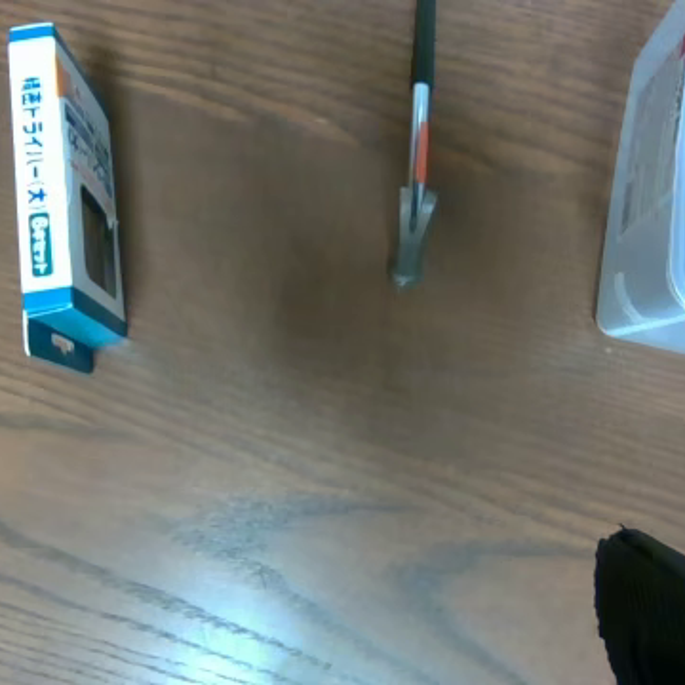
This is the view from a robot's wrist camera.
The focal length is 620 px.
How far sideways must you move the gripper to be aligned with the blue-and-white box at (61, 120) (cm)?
9.9 cm to the left

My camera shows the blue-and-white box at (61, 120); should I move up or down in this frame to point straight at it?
Up

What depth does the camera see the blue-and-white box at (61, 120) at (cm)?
26.5 cm

